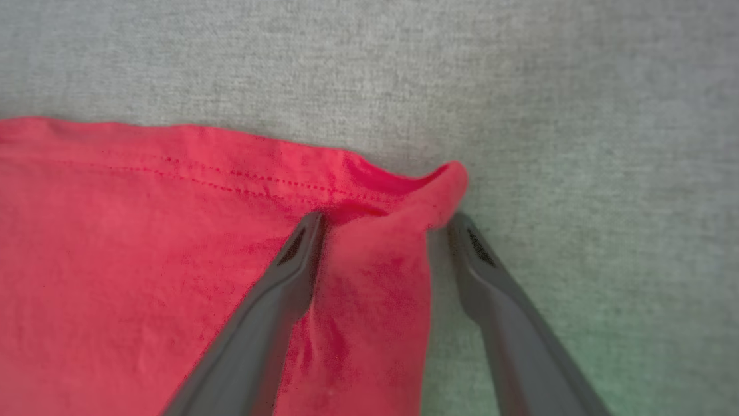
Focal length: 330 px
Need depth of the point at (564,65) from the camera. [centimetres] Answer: 10cm
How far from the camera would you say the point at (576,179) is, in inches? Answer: 4in
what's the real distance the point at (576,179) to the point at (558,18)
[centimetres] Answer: 5cm
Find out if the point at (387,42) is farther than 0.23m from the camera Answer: no
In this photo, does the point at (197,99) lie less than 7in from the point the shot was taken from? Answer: yes
